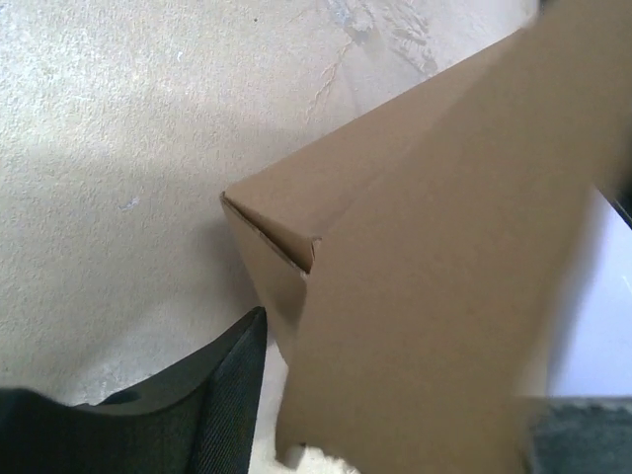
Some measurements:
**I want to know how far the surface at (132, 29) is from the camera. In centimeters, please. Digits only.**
14.8

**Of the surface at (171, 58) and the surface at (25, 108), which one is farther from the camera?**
surface at (171, 58)

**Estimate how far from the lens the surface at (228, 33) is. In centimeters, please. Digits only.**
17.6

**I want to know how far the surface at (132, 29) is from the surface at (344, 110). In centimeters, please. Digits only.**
11.5

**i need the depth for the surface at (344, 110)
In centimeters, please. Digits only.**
23.2

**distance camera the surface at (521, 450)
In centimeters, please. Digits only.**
3.2

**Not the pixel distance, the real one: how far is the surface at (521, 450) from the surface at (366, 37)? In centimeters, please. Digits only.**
25.2

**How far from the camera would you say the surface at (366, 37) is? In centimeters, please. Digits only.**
24.5

